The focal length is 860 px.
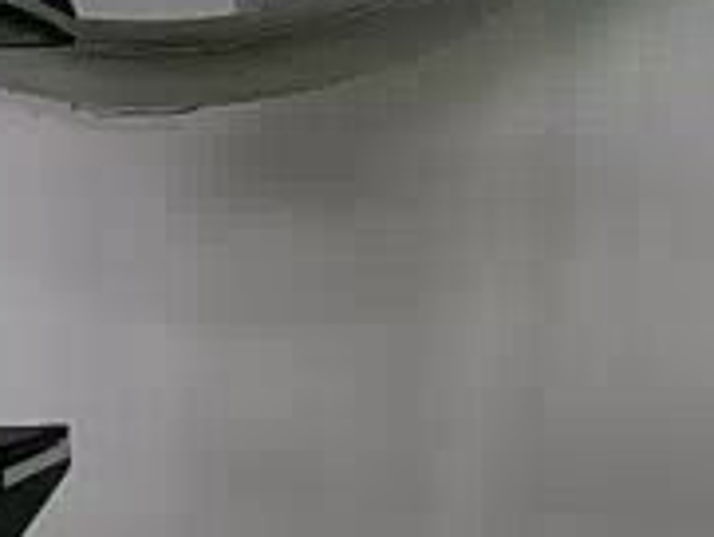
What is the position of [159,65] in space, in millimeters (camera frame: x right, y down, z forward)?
(-40, -42, 180)

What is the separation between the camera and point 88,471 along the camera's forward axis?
8.97 inches

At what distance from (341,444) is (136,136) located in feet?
0.316

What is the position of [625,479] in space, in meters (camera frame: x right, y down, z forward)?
(0.072, 0.057, 0.224)

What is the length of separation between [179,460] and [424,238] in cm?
8.5

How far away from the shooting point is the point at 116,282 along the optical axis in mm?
227

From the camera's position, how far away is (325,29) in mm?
177

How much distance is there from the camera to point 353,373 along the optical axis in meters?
0.226

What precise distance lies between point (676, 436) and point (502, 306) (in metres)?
0.059

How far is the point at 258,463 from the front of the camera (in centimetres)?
22.7

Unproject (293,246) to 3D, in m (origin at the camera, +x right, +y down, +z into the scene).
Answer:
(-0.016, -0.006, 0.226)

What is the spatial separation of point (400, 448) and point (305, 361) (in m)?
0.034

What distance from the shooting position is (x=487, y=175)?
225mm

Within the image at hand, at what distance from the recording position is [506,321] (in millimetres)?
225

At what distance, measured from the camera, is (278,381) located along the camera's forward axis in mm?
226

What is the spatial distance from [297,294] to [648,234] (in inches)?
3.75

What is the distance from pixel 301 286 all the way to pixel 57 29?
9.9 centimetres

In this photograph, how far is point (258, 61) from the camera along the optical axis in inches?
7.07
